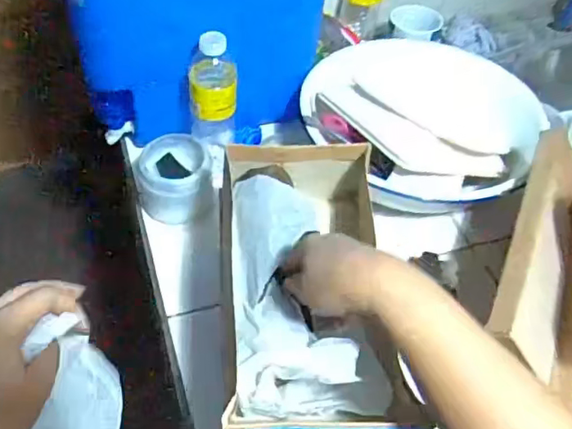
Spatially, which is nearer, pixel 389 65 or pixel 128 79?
pixel 128 79

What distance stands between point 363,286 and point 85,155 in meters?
1.849

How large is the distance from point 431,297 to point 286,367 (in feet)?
0.409

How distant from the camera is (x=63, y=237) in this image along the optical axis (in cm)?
206.3

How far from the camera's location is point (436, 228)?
2.551 feet

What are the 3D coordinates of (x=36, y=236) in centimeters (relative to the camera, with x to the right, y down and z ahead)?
(-93.8, 8.2, 200.7)

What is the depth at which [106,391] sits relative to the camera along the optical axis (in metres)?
0.433

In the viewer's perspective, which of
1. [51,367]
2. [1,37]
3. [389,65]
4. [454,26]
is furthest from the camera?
[1,37]

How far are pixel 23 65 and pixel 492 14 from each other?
4.772ft

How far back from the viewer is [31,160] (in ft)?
6.382

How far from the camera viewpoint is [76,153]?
79.17 inches

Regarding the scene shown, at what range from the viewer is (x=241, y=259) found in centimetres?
51.1

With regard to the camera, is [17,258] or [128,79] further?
[17,258]

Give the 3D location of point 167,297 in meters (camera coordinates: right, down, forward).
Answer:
(-0.146, 0.102, 0.675)

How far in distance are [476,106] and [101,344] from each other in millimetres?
1721

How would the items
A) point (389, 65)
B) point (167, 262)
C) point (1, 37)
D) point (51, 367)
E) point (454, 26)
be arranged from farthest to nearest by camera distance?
point (1, 37), point (454, 26), point (389, 65), point (167, 262), point (51, 367)

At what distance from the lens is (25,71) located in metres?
1.812

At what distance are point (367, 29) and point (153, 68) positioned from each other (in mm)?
429

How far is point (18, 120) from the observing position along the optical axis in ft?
6.091

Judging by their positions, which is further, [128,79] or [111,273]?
[111,273]

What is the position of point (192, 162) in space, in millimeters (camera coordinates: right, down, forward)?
(-124, -69, 736)

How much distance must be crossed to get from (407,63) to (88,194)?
152.5 centimetres

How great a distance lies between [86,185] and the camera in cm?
206.0
